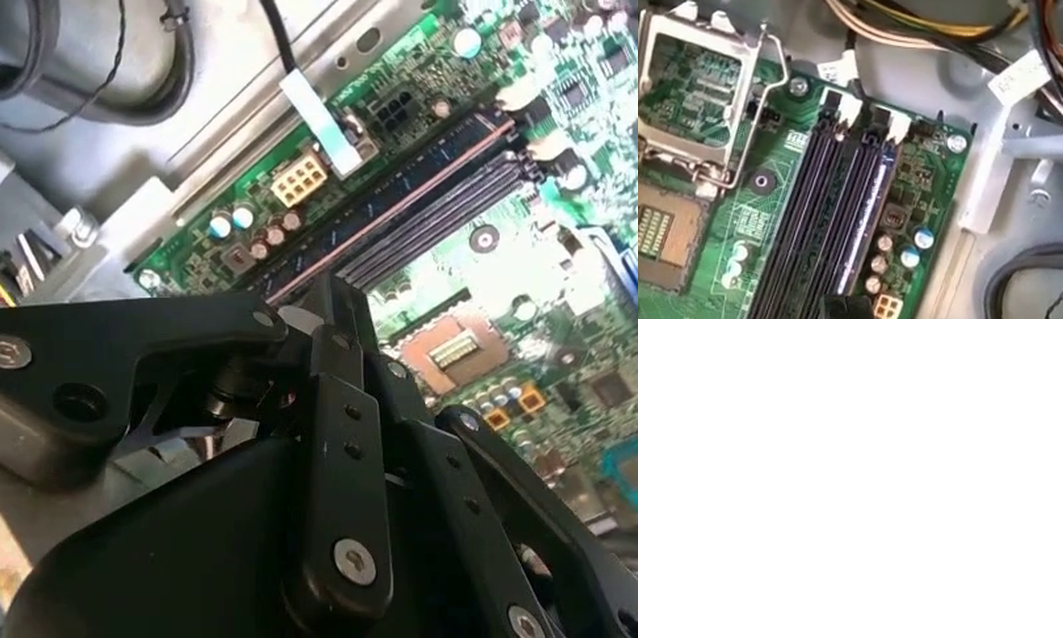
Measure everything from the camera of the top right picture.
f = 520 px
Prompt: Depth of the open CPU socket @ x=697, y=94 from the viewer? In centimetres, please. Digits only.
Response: 21.8

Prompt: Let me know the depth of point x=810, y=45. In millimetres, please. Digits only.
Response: 232

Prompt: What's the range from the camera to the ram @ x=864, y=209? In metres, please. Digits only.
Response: 0.216

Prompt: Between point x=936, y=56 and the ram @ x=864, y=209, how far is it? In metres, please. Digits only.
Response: 0.077

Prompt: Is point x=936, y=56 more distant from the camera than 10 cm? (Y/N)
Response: Y.

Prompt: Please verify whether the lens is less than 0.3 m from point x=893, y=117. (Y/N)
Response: Y.

